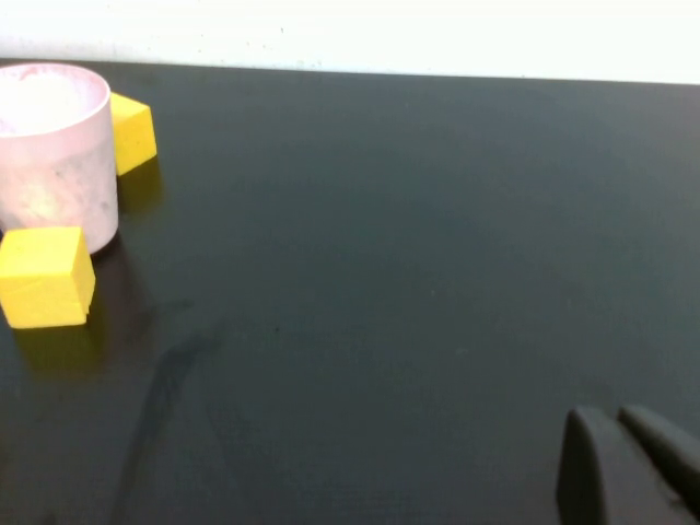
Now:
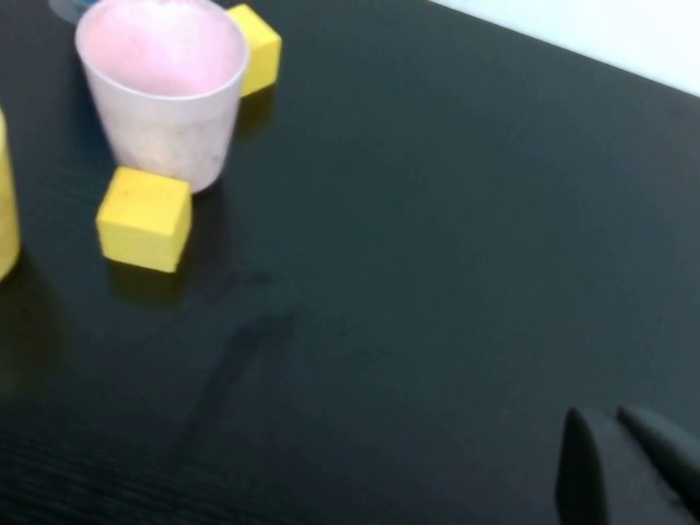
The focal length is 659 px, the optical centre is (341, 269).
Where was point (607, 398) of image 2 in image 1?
[560, 320]
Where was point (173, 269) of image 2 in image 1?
[83, 319]
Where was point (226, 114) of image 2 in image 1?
[102, 150]
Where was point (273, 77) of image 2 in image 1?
[154, 150]
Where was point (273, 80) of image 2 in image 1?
[155, 153]
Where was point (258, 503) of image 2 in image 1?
[227, 503]
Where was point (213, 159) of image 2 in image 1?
[103, 206]
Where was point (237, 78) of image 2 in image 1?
[103, 108]
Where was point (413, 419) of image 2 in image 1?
[374, 384]
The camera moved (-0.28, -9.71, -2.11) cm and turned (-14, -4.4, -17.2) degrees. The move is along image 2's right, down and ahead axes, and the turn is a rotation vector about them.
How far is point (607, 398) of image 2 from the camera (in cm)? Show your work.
Match in image 1: (560, 320)
Lens distortion: small
Without the rotation = (560, 320) rotated by (14, 4.4, 17.2) degrees = (615, 232)
Disparity in y = 232 - 398 = -166 px
Pixels from centre = 232 - 269 = -37 px
Depth = (focal length * move down - pixels from centre * move ahead) / disparity = (659 * (-9.71) - (-37) * (-2.11)) / (-166) = (-6398.89 - 78.07) / (-166) = -6476.96 / (-166) = 39.0 cm
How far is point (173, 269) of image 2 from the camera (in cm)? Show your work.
Match in image 1: (83, 319)
Lens distortion: small
Without the rotation = (83, 319) rotated by (14, 4.4, 17.2) degrees = (155, 88)
Disparity in y = 88 - 269 = -181 px
Pixels from centre = 88 - 269 = -181 px
Depth = (focal length * move down - pixels from centre * move ahead) / disparity = (659 * (-9.71) - (-181) * (-2.11)) / (-181) = (-6398.89 - 381.91) / (-181) = -6780.8 / (-181) = 37.5 cm
